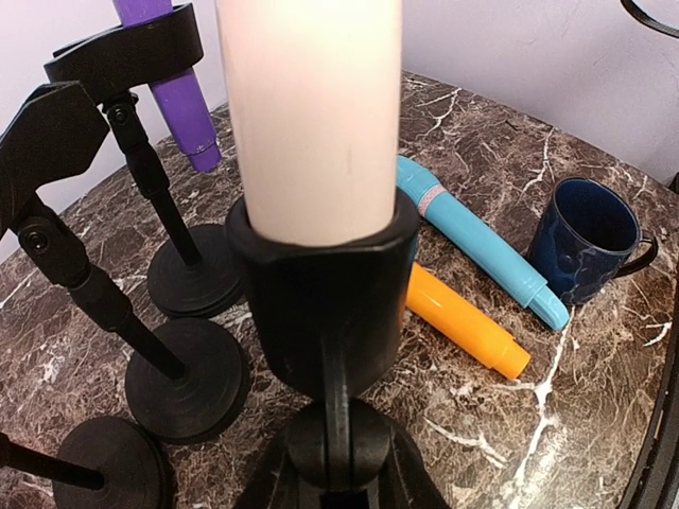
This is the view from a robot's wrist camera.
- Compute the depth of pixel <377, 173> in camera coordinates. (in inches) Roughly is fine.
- That's 3 in.
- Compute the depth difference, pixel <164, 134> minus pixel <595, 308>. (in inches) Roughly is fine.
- Pixel <164, 134> is farther by 10 in.
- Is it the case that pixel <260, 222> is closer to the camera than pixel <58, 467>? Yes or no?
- Yes.
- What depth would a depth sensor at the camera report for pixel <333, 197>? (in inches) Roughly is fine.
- It's 3 in away.
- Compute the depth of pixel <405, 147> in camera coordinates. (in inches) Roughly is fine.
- It's roughly 18 in from the lens.
